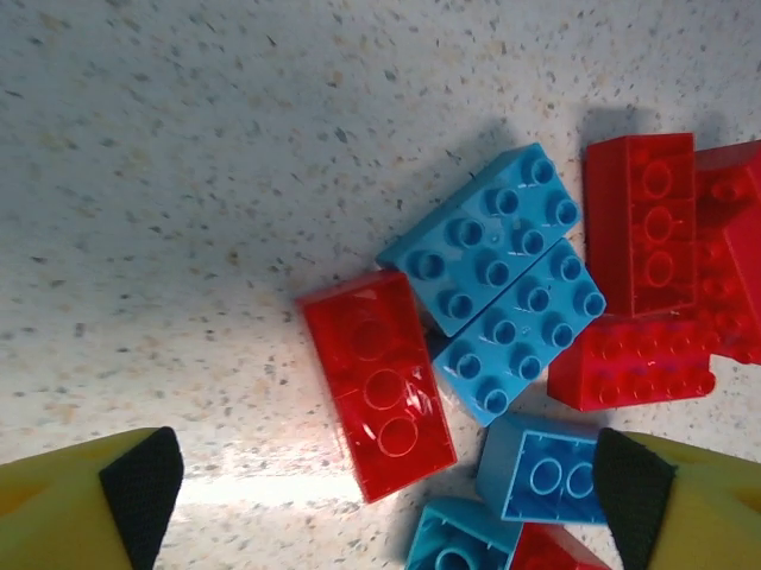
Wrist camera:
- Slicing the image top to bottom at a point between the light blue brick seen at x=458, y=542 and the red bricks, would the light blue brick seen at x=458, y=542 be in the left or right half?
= left
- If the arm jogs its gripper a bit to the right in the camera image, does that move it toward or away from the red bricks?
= toward
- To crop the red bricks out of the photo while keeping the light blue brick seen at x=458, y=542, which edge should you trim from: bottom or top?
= top
